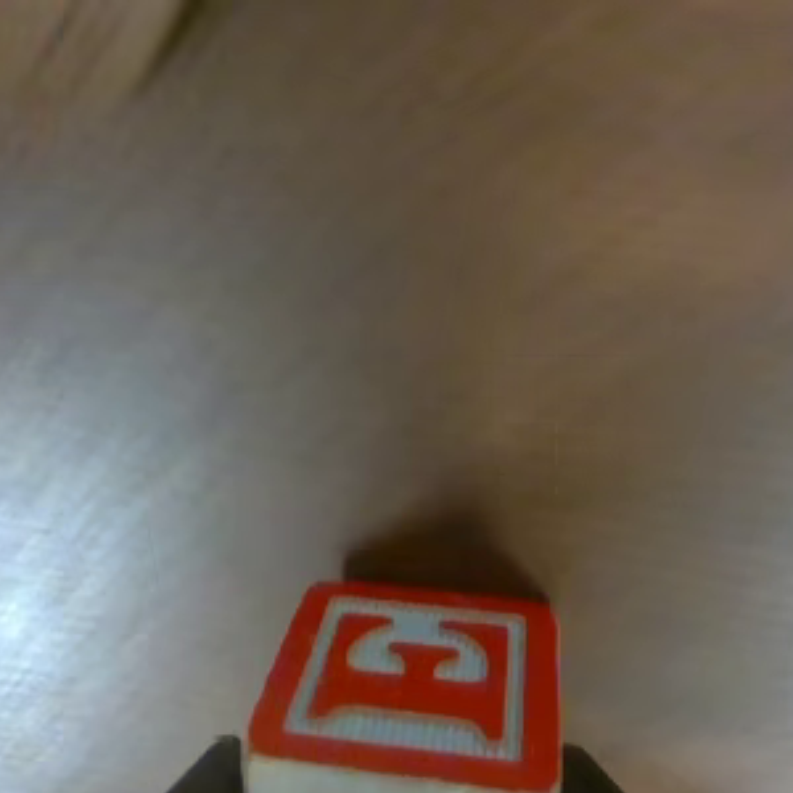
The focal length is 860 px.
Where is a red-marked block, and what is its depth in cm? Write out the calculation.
Pixel: (411, 691)
Edge pixels: (274, 670), (556, 699)
Apparent size = √((556 − 274)² + (699 − 670)²) = 283 px
Real size ≈ 3.0 cm
Depth = focal length × real size ÷ apparent size = 860 × 3.0 ÷ 283 = 9.1 cm
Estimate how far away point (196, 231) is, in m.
0.090
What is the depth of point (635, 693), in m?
0.103
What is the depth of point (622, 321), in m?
0.084
